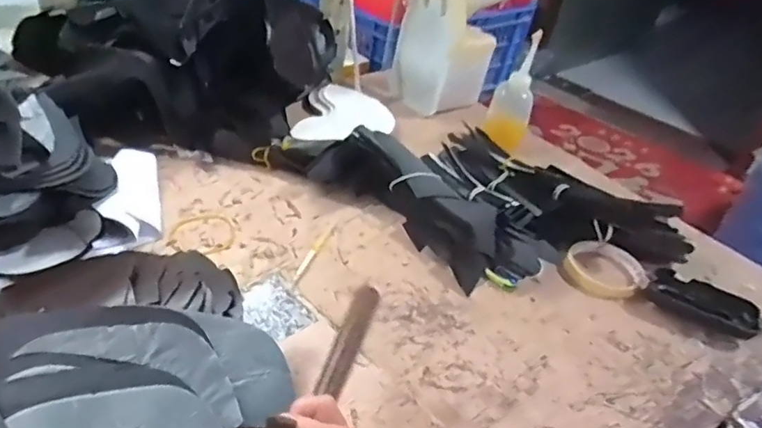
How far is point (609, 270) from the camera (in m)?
0.656
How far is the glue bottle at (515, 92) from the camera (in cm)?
83.7
